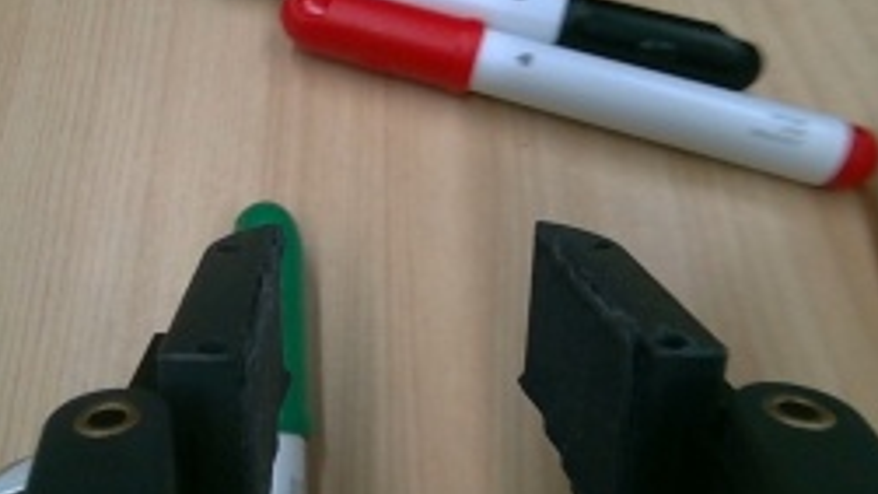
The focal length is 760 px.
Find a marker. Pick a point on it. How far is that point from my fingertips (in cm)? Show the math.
Where the fingertips would meet: at (405, 276), depth ≈ 11.2 cm
Marker: at (435, 47), depth ≈ 17.1 cm
Forward = object depth − fingertip depth = 17.1 − 11.2 = 5.9 cm
Right of the fingertips ≈ 1.1 cm
Down from the fingertips ≈ -4.8 cm
Distance = √(forward² + right² + down²) = √(5.9² + 1.1² + (-4.8)²) = 7.7 cm
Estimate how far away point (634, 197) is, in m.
0.171
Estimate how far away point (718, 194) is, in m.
0.172
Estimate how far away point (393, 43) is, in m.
0.172
